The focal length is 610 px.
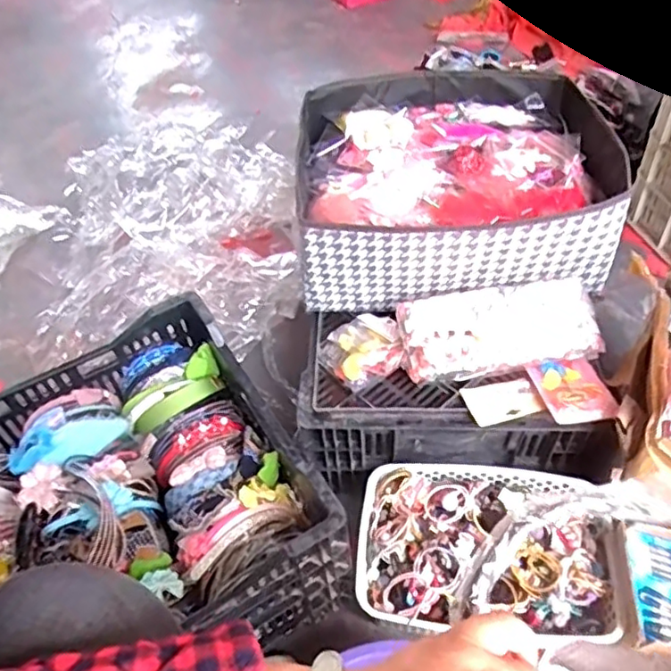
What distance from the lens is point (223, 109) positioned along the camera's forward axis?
1728 millimetres

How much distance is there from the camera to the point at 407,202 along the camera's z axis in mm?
750

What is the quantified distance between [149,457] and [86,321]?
335mm

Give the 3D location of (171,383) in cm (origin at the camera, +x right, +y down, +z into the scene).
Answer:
(-21.7, 6.3, 80.6)

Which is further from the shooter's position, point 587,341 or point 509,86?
point 509,86

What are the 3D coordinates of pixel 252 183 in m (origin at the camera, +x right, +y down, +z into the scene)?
(-0.163, -0.301, 1.202)

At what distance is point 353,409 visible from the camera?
748mm

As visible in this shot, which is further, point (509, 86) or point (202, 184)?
point (202, 184)

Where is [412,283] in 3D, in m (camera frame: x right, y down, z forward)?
(0.099, -0.067, 0.780)

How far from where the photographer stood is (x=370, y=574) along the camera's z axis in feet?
2.335

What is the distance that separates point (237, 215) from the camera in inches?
45.52

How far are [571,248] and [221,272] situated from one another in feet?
2.035

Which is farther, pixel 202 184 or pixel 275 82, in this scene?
pixel 275 82

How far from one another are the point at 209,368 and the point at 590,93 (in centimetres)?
120.3

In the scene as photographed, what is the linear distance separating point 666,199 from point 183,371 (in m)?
0.926

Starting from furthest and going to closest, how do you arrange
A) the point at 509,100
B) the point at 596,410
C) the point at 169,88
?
the point at 169,88
the point at 509,100
the point at 596,410

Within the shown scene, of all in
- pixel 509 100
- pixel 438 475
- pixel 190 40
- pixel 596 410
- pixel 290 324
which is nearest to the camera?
pixel 596 410

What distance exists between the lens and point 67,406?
810mm

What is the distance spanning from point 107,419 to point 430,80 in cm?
68.8

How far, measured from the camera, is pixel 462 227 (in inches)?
27.42

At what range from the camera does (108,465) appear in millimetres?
746

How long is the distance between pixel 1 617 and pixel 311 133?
77.6cm

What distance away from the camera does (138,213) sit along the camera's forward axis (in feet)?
3.991
